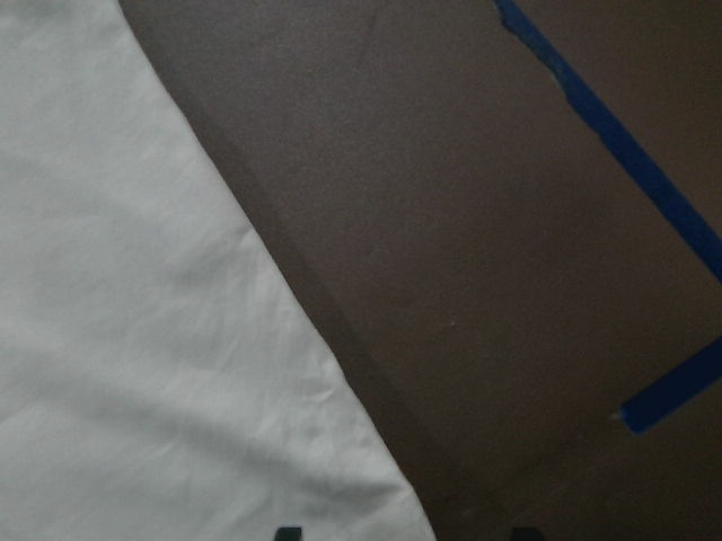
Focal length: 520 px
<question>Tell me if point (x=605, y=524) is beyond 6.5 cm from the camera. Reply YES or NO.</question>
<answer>YES</answer>
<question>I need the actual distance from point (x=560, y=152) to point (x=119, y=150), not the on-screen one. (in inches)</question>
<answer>Roughly 6.6 in.</answer>
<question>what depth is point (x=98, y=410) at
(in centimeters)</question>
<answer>About 17.9 cm.</answer>
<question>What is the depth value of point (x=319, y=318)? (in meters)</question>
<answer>The depth is 0.183 m.</answer>
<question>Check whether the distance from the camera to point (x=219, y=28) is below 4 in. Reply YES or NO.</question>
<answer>NO</answer>
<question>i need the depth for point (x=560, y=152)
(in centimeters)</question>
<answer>Roughly 19.0 cm from the viewpoint.</answer>
